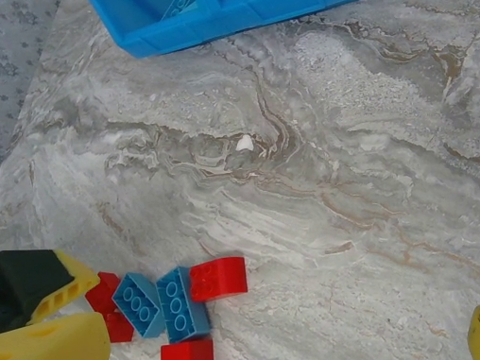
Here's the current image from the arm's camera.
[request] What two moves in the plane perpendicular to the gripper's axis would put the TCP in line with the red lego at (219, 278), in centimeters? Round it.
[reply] left 6 centimeters / down 14 centimeters
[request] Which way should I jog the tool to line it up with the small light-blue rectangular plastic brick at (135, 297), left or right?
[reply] left
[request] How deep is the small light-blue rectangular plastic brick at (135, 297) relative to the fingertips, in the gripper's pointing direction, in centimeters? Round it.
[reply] 21 centimeters
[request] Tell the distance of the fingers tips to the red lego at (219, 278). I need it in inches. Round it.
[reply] 9 inches
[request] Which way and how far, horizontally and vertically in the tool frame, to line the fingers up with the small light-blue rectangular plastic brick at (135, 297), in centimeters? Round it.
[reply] left 15 centimeters / down 18 centimeters
